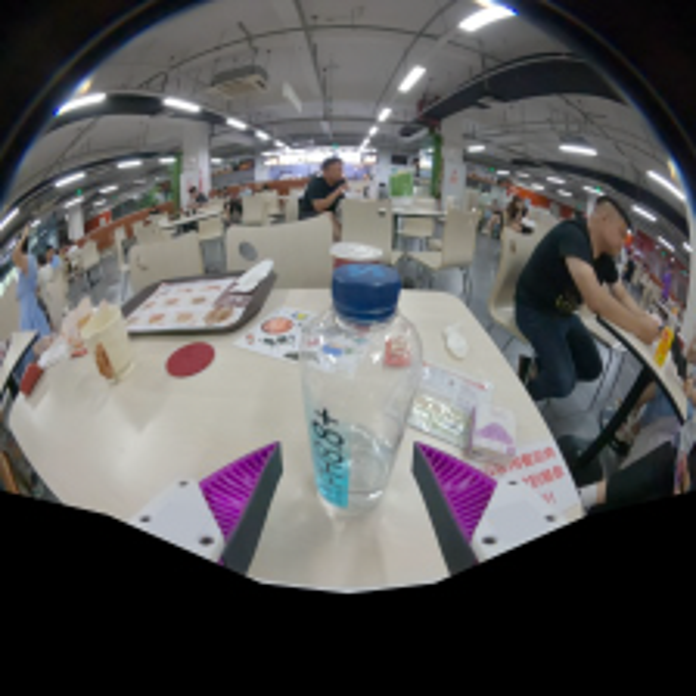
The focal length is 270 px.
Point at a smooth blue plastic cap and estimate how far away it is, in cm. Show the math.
Location: (368, 290)
Opposite edges: (334, 295), (399, 295)
Size in pixels = 399 - 334 = 65 px
Physical size ≈ 2.9 cm
Depth = focal length * physical size / size in pixels = 270 * 2.9 / 65 = 12.0 cm
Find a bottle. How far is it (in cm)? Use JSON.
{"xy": [355, 380], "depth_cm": 12.2}
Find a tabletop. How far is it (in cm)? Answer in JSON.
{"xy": [187, 421], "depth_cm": 28.9}
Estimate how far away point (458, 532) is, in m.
0.069
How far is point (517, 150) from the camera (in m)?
4.520
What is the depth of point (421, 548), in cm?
18.3
